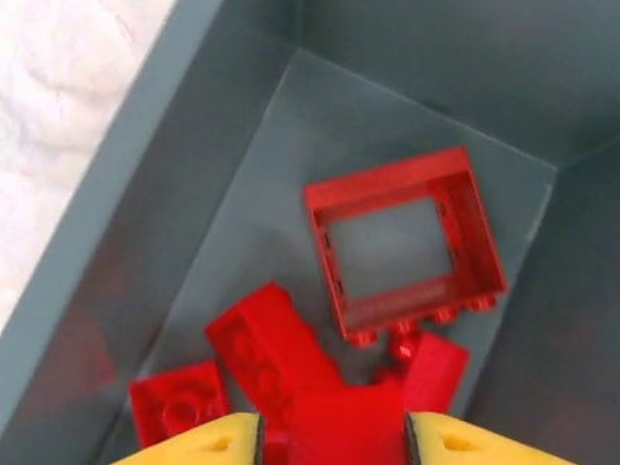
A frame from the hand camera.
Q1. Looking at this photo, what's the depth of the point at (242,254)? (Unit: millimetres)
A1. Its depth is about 237 mm.

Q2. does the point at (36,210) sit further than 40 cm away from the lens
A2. No.

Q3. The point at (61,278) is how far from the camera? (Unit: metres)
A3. 0.121 m from the camera.

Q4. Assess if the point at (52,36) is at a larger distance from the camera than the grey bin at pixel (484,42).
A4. Yes.

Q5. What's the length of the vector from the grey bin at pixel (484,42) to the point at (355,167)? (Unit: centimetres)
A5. Estimated: 7.9 cm.

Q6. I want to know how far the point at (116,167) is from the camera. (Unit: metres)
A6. Looks like 0.125 m.

